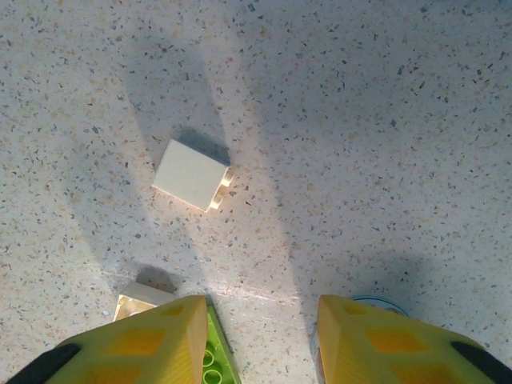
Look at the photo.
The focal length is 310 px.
open gripper how much for the square cream plastic brick @ 189,175, in millimetres? A rough figure will do.
38 millimetres

Estimate how far the square cream plastic brick @ 189,175 lies from the green lego @ 219,371 in the physical scene. Answer in millimetres. A rough figure will do.
136 millimetres

